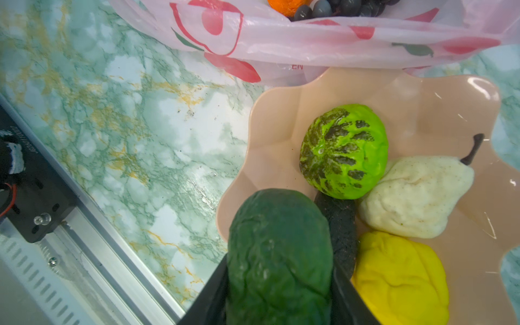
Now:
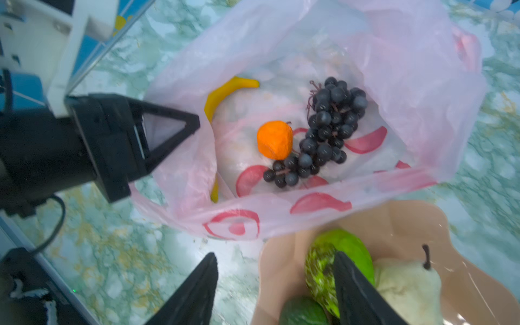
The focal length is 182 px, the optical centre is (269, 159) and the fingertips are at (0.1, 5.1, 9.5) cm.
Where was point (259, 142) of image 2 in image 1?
out of view
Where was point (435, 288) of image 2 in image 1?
[462, 186]
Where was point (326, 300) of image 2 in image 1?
[323, 169]
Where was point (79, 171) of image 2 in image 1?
out of view
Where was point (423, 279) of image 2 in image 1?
[454, 172]
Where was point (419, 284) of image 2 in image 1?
[445, 177]
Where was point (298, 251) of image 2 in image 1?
[299, 127]
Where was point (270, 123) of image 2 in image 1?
out of view
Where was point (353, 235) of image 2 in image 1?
[370, 109]
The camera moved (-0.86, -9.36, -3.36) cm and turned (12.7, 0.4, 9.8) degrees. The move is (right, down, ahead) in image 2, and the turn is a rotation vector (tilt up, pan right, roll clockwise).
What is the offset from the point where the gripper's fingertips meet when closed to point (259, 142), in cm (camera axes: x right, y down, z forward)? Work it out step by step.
Same point in image 1: out of view, so can't triangulate
Estimated depth ≈ 24.1 cm
Right of the camera ≈ -1.4 cm
Down from the camera ≈ -2.1 cm
From the fingertips = (right, down, depth) − fingertips = (-1.4, -2.1, 24.1) − (0.1, 5.1, 9.5) = (-1.5, -7.2, 14.6) cm
Between the fingers? no
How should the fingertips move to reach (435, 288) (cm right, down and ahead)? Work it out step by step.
Same point in image 1: (462, 186)
Lens distortion: small
Corrected for the turn = (462, 186) rotated by (-12.7, -0.4, -9.8) degrees = (472, 193)
Shift in y = 193 − 288 = -95 px
Pixels from centre = 193 − 159 = 34 px
Depth = (focal length × move down − pixels from centre × move ahead) ÷ shift = (182 × (-9.36) − 34 × (-3.36)) ÷ (-95) = (-1703.52 − (-114.24)) ÷ (-95) = -1589.28 ÷ (-95) = 16.7 cm
Right of the camera ≈ 15.2 cm
Down from the camera ≈ 11.1 cm
From the fingertips = (right, down, depth) − fingertips = (15.2, 11.1, 16.7) − (0.1, 5.1, 9.5) = (15.1, 6.0, 7.2) cm
Between the fingers? no
